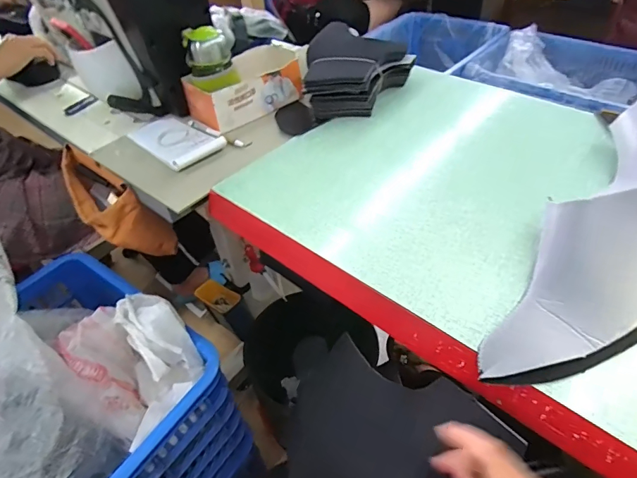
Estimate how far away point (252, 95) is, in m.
0.68
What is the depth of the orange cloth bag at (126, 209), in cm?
71.6
